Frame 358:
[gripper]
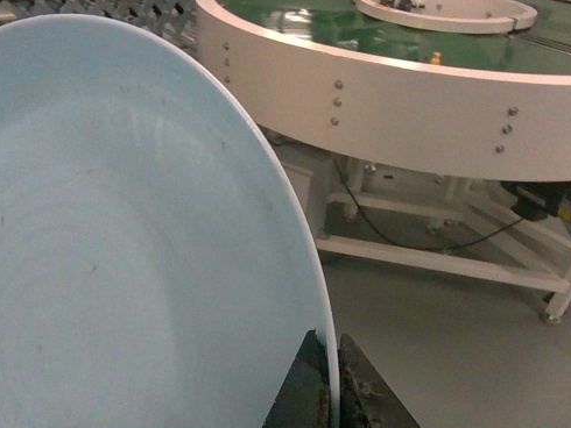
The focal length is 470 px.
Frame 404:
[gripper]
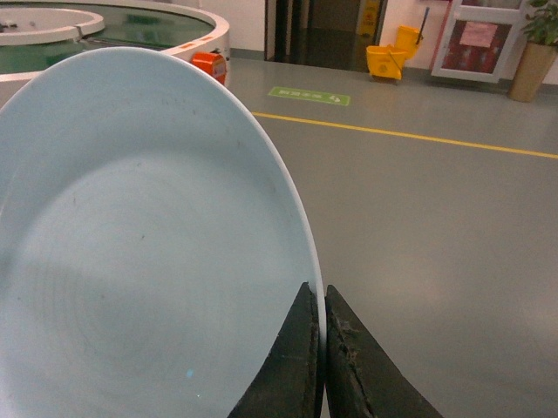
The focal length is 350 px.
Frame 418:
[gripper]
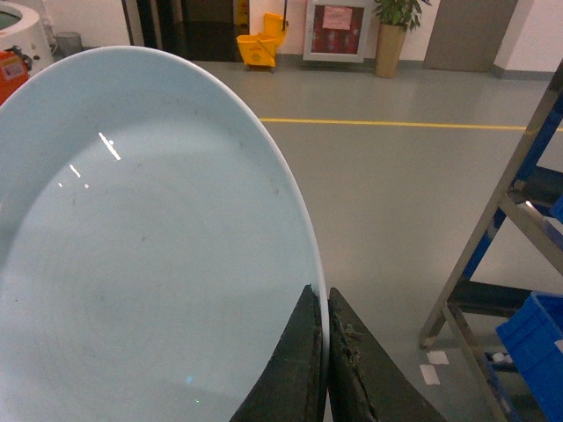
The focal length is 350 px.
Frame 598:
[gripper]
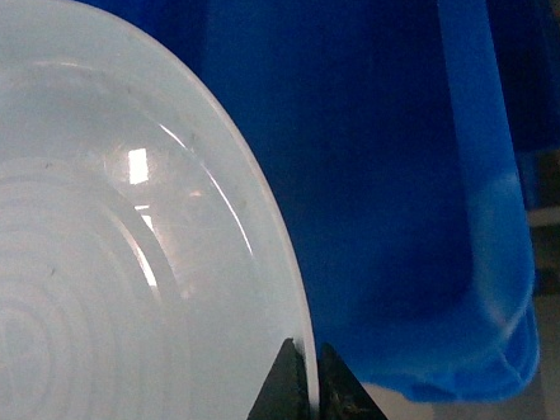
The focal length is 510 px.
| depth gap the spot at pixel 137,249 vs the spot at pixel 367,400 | 45 millimetres |
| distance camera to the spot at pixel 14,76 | 138 millimetres |
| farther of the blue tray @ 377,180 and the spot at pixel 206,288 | The blue tray @ 377,180 |
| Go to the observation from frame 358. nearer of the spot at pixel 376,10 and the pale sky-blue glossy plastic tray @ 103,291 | The pale sky-blue glossy plastic tray @ 103,291 |
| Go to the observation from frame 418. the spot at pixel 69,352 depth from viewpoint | 139 millimetres |
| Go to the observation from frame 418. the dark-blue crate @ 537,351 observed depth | 879 millimetres |
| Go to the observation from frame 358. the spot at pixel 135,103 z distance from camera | 129 millimetres |
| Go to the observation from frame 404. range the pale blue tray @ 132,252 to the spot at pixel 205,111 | 62 millimetres |
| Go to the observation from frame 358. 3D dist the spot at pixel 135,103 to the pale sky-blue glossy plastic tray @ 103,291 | 54 millimetres |
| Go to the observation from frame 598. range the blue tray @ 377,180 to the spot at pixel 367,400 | 298 millimetres |
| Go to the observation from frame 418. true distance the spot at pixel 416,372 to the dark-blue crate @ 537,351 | 408 millimetres |
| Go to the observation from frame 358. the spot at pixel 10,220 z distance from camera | 147 millimetres |
